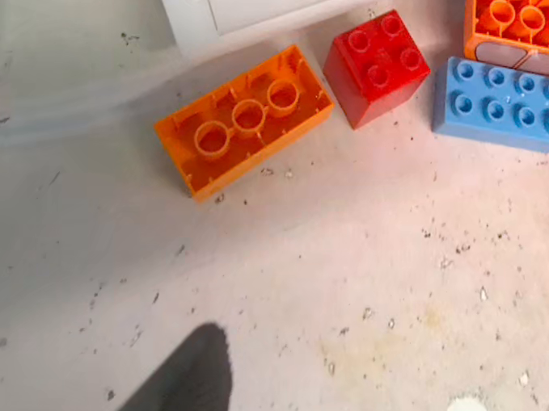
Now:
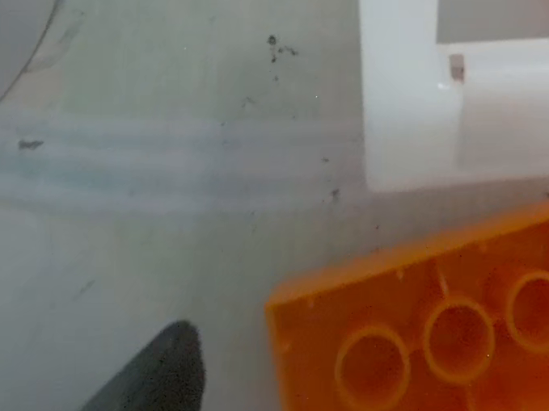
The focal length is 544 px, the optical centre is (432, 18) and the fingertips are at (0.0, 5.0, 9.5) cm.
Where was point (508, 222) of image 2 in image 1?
[258, 63]
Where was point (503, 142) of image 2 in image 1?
[237, 20]
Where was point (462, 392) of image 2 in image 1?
[256, 136]
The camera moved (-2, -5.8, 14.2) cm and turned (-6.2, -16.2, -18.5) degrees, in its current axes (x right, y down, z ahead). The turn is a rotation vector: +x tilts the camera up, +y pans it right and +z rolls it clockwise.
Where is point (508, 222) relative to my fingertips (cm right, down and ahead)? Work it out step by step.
In image 1: (258, 63)
Lens distortion: small
Without the rotation = (258, 63) rotated by (6.2, 16.2, 18.5) degrees = (419, -27)
Disparity in y = -27 - 222 = -249 px
Pixels from centre = -27 - 18 = -45 px
Depth = (focal length * move down - pixels from centre * move ahead) / disparity = (544 * (-5.8) - (-45) * 14.2) / (-249) = (-3155.2 - (-639)) / (-249) = -2516.2 / (-249) = 10.1 cm
Right of the camera: about 1.4 cm
Down from the camera: about 3.5 cm
From the fingertips = (right, down, depth) - fingertips = (1.4, 3.5, 10.1) - (0.0, 5.0, 9.5) = (1.4, -1.5, 0.6) cm
Is that point where the fingertips would close? maybe
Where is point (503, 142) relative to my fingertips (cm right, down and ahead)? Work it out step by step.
In image 1: (237, 20)
Lens distortion: small
Without the rotation = (237, 20) rotated by (6.2, 16.2, 18.5) degrees = (413, -72)
Disparity in y = -72 - 142 = -214 px
Pixels from centre = -72 - 18 = -90 px
Depth = (focal length * move down - pixels from centre * move ahead) / disparity = (544 * (-5.8) - (-90) * 14.2) / (-214) = (-3155.2 - (-1278)) / (-214) = -1877.2 / (-214) = 8.8 cm
Right of the camera = (x - centre x) * depth / focal length = (503 - 432) * 8.8 / 544 = 1.1 cm
Down from the camera = (y - centre y) * depth / focal length = (142 - 18) * 8.8 / 544 = 2.0 cm
From the fingertips = (right, down, depth) - fingertips = (1.1, 2.0, 8.8) - (0.0, 5.0, 9.5) = (1.1, -3.0, -0.7) cm
Is that point where the fingertips would close? no
